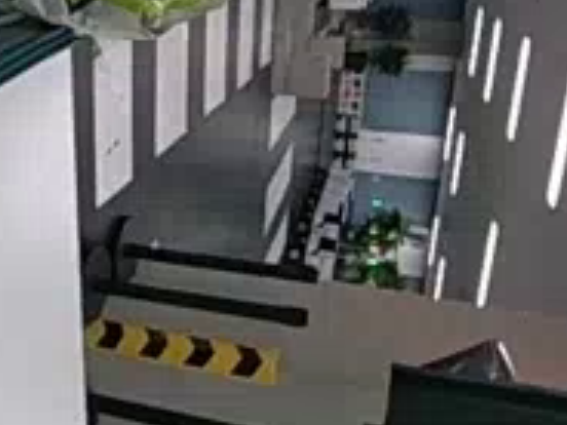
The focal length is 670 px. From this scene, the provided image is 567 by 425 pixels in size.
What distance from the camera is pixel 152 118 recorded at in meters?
3.254

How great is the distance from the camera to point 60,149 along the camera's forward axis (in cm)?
67.2

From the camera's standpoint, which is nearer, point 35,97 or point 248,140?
point 35,97

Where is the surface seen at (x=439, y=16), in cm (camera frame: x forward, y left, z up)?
(1434.4, -314.9, 408.0)

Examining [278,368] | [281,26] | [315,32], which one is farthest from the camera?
[315,32]

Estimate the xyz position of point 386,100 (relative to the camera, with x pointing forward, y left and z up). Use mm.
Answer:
(14924, -2152, 2454)

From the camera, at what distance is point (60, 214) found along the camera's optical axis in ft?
2.268

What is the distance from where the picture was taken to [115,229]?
9.667ft

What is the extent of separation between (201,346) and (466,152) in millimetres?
10052

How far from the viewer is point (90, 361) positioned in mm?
2776

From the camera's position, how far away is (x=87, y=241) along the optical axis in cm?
264.7

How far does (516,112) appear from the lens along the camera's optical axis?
28.107 feet

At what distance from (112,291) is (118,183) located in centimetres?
51.8

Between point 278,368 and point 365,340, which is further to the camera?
point 365,340

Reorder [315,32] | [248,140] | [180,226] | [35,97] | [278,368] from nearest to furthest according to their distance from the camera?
1. [35,97]
2. [278,368]
3. [180,226]
4. [248,140]
5. [315,32]

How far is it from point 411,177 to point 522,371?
498.37 inches

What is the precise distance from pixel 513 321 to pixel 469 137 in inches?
362.27

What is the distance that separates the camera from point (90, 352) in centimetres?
275.9

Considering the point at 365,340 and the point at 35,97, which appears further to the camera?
the point at 365,340

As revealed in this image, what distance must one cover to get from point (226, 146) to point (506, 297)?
4.246m

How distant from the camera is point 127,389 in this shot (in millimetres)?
2785

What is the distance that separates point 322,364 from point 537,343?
939mm

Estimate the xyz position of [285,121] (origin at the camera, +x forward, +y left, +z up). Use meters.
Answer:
(8.040, 0.010, 1.088)
